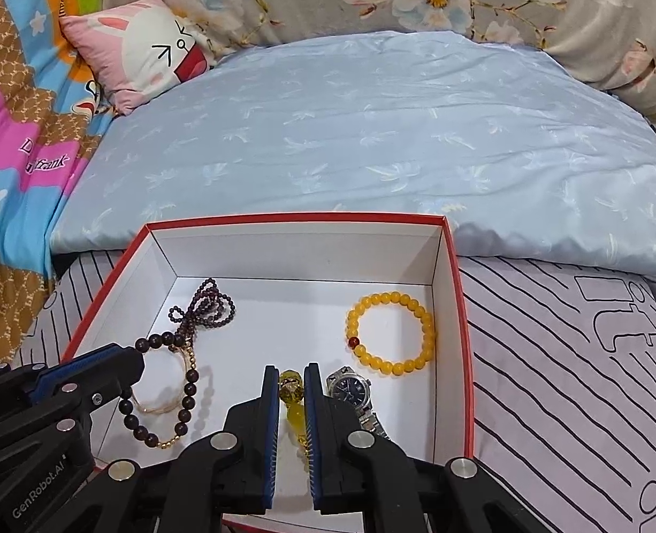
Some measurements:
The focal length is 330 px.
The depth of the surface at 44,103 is 0.41 meters.
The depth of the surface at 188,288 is 0.27 meters.
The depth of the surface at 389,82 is 0.52 meters.
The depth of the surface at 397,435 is 0.17 meters.
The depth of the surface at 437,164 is 0.30 meters.
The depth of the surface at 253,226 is 0.23 meters.
